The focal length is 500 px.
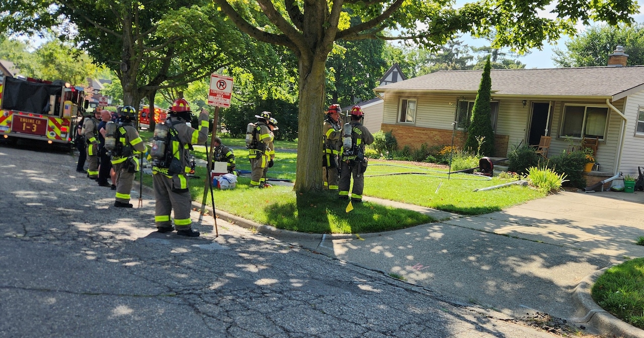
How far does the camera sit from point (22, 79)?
699 inches

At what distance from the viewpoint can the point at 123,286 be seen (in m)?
4.86

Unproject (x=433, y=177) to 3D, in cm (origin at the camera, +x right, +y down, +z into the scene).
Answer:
(336, 26, 1490)

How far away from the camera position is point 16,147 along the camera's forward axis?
60.8 feet

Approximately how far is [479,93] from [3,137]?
18.2 metres

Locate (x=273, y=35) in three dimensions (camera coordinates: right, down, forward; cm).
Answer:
(-98, -269, 999)

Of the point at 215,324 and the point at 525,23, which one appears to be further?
the point at 525,23

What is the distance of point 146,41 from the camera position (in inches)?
807

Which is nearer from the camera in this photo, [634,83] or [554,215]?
[554,215]

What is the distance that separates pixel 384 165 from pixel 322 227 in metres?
10.3

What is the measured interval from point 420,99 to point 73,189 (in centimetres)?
1619

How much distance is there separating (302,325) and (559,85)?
17.8 metres

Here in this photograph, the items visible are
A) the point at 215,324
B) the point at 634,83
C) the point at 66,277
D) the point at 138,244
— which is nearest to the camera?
the point at 215,324

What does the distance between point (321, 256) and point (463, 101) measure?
1619cm

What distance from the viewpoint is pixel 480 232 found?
27.9ft

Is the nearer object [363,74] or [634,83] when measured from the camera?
[634,83]

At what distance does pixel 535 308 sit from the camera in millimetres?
5516

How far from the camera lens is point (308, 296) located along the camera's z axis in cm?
510

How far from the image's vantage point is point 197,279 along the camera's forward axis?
5312mm

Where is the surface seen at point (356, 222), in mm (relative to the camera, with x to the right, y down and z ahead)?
(598, 925, 8594)

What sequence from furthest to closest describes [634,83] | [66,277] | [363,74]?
[363,74]
[634,83]
[66,277]

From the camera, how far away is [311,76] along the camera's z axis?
9.77 m

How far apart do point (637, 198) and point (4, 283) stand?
1616 centimetres
